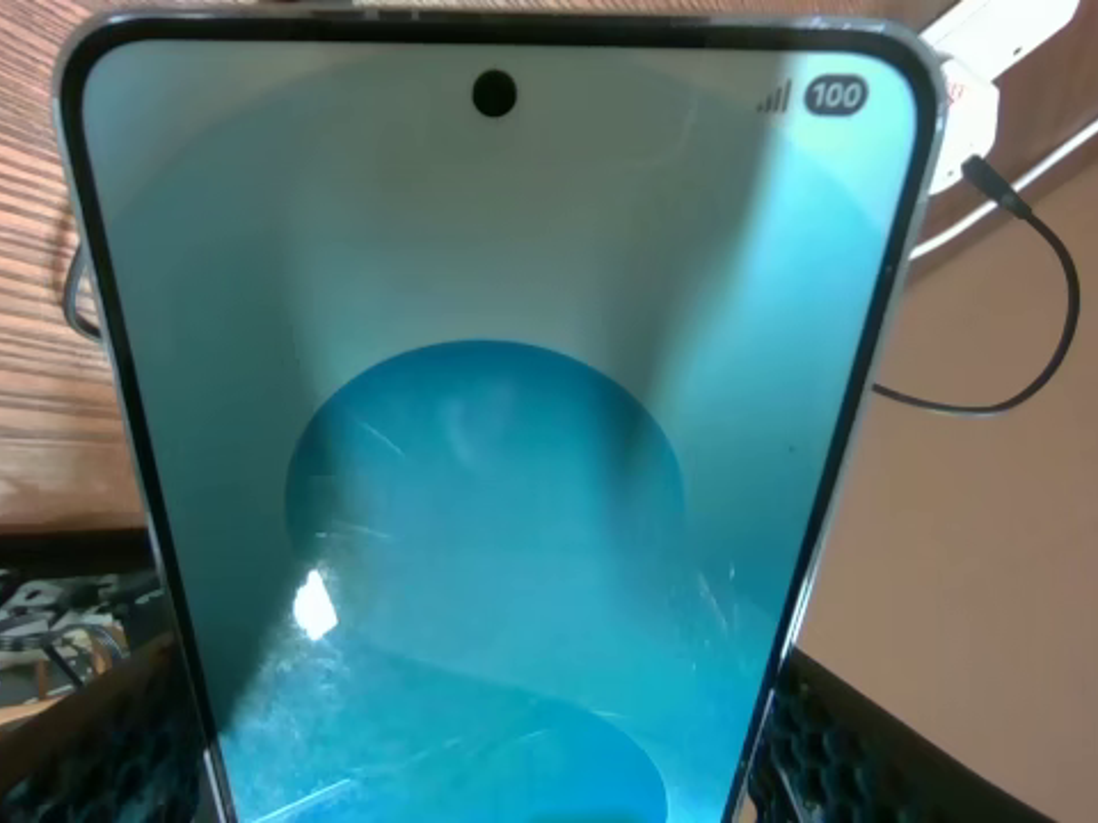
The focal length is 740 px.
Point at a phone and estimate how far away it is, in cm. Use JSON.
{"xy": [495, 243], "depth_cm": 6.7}
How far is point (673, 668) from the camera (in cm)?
8.7
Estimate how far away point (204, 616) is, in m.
0.086
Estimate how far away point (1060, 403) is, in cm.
64.1
